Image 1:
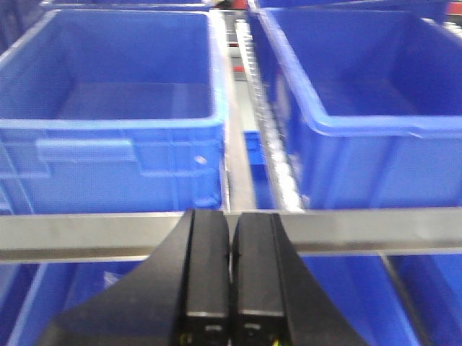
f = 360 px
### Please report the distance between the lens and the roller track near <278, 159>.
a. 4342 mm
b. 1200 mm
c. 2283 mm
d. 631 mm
d

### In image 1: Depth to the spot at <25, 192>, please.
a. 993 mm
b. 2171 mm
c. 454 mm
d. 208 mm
c

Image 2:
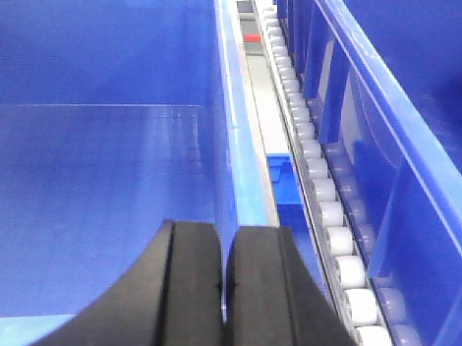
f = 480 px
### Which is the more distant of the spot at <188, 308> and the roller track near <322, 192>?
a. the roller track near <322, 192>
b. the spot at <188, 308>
a

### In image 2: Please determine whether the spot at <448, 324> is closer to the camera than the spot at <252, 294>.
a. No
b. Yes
a

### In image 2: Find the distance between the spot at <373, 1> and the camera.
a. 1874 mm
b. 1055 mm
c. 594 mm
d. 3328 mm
c

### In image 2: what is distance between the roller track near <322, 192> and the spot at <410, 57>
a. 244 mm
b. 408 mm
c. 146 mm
a

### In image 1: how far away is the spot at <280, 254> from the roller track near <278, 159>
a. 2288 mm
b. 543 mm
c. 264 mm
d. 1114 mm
b

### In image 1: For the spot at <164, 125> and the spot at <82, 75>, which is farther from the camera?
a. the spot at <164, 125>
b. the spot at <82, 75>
b

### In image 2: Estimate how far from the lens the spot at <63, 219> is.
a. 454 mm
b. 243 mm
a

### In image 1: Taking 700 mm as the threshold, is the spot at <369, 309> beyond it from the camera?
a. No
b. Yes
b

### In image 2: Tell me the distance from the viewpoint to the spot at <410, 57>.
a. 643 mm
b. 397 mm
a

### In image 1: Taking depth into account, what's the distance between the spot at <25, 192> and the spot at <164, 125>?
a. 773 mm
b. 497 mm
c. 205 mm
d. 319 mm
c

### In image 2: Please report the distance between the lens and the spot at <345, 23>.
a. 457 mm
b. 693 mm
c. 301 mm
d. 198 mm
a

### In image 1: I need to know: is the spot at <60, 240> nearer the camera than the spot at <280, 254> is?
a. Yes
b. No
b

